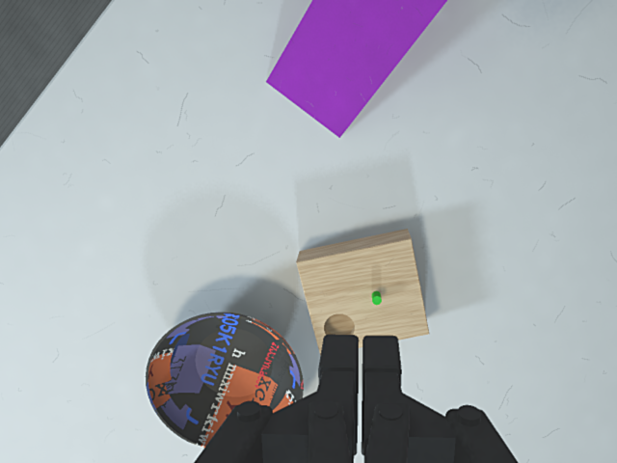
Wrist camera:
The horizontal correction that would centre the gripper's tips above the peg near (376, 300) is 5.9 cm.
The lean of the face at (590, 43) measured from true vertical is 90°.
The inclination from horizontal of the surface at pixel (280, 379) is 41°.
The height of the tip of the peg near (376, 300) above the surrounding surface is 0.9 cm.
